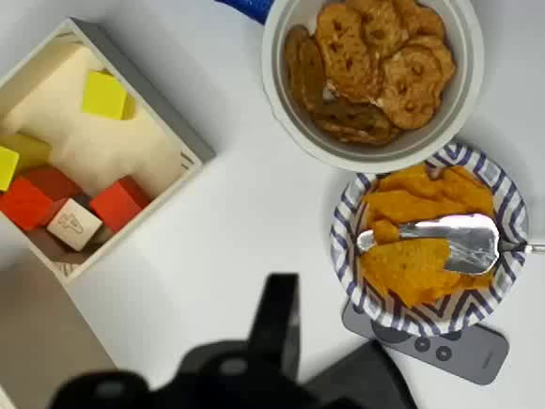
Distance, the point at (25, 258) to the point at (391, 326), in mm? 291
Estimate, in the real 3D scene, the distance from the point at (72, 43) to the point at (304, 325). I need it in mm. 279
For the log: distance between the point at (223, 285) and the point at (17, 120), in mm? 201
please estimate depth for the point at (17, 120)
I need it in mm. 554
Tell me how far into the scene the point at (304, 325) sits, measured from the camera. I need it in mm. 568
